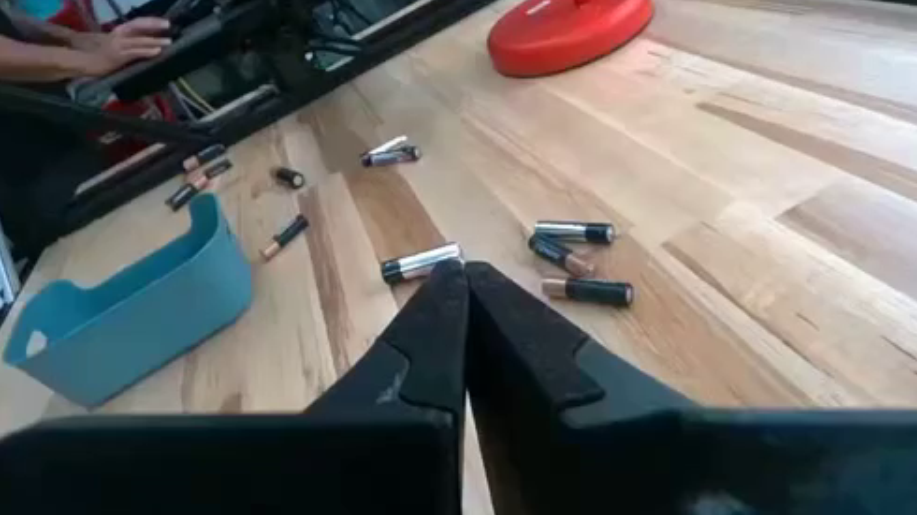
[request] Assuming the lens faces south, is the black-and-silver battery at (x=403, y=268) west or east of the red desk lamp?
[reply] east
[request] Which edge should a side-to-side scan start from, right or left, if the red desk lamp is meant to come after the black-and-silver battery at (x=403, y=268)?
[reply] left
[request] Reading the picture as a north-up map, is the red desk lamp further south than the black-and-silver battery at (x=403, y=268)?
[reply] no
